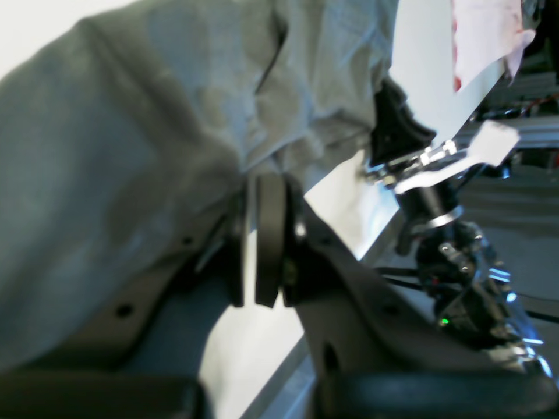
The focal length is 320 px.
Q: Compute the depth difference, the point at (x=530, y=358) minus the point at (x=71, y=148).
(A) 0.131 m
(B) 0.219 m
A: A
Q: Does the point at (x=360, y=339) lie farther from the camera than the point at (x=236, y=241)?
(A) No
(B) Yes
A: A
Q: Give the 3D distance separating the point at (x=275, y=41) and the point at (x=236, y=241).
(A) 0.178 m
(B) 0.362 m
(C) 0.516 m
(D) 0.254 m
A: A
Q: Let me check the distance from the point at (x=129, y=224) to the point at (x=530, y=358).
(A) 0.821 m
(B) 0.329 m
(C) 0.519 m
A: B
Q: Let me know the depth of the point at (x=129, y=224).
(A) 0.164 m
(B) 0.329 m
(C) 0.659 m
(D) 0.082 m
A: A
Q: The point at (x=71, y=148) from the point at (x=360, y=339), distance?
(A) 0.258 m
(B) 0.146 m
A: B
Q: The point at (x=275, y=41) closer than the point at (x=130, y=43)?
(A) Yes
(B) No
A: B
